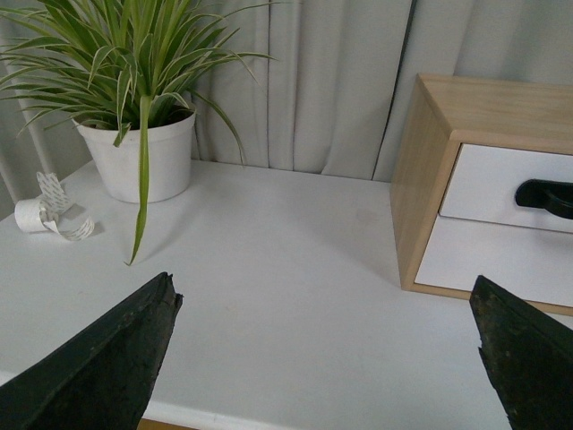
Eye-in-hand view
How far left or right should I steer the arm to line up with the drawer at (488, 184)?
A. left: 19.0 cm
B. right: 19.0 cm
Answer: B
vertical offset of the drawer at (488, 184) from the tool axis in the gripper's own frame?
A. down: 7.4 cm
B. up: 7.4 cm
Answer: A
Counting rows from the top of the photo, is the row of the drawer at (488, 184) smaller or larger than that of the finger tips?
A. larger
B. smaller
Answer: B
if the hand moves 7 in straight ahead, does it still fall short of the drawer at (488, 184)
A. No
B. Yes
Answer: B
